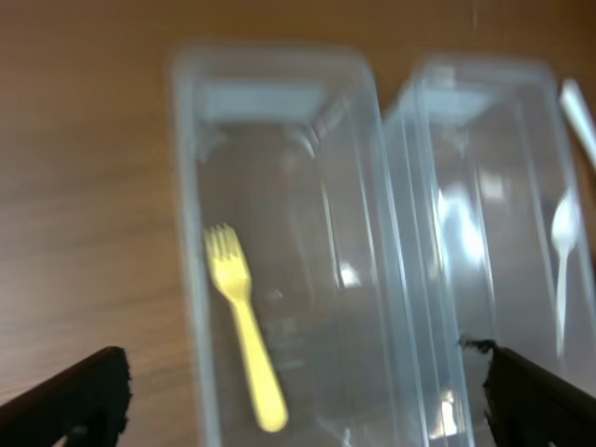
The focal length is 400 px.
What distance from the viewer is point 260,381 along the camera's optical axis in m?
0.308

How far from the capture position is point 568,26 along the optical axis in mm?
469

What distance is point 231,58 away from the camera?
1.151 feet

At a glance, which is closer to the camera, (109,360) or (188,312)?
(109,360)

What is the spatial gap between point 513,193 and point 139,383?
1.274 ft

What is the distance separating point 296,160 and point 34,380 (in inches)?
9.96

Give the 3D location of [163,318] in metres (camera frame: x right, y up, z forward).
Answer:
(-0.101, -0.072, 0.307)

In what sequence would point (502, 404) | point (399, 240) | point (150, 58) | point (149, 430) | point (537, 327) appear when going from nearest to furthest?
point (502, 404)
point (149, 430)
point (150, 58)
point (399, 240)
point (537, 327)

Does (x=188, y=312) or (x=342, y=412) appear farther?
(x=342, y=412)

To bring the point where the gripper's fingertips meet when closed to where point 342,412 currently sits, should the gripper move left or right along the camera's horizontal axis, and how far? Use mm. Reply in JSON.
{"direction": "right", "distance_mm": 35}

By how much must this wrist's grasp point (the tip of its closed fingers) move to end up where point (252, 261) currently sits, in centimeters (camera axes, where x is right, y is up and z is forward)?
(-3.9, 0.3, 23.5)

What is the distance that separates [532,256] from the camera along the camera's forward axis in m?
0.406

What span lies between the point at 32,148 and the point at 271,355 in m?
0.238

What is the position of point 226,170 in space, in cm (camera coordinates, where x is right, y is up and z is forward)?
(-5.9, 4.3, 33.5)

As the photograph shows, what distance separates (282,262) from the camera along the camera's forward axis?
1.104 feet

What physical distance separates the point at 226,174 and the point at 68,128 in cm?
12.2

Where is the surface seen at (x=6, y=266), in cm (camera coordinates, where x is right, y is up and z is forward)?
(-20.3, -3.0, 28.5)

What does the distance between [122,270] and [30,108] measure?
138mm

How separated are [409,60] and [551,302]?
288mm

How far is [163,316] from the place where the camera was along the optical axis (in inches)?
12.10

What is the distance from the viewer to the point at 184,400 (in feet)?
0.992

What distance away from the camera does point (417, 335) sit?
1.181 feet

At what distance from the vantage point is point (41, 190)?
29.8 cm

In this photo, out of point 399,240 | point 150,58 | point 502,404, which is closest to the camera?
point 502,404

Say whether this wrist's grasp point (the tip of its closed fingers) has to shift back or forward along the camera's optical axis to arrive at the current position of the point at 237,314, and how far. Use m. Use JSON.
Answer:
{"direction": "forward", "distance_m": 0.217}

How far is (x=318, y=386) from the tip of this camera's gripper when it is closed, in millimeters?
256

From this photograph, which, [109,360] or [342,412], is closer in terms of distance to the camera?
[109,360]
